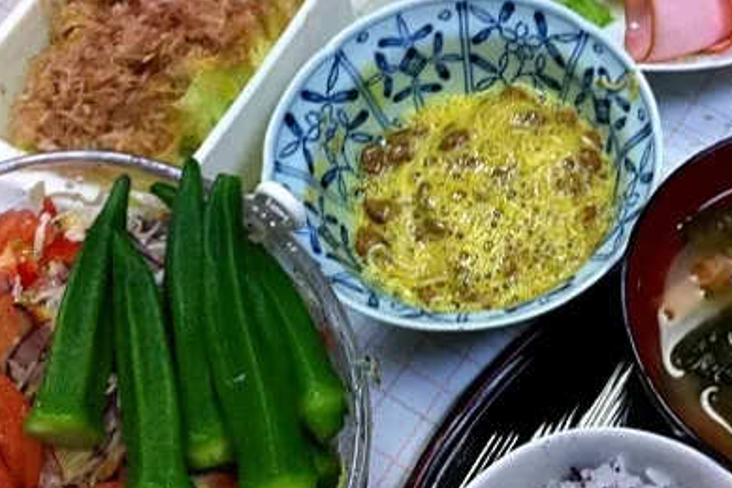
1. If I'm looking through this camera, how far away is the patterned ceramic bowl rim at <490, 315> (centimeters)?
approx. 48.7 cm
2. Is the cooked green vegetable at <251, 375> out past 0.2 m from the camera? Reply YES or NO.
YES
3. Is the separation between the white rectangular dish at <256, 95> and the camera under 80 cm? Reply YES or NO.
YES
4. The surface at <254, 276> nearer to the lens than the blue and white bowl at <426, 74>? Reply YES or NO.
YES
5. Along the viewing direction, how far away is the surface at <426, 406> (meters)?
approx. 0.518 m
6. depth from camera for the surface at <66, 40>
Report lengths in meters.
approx. 0.559 m
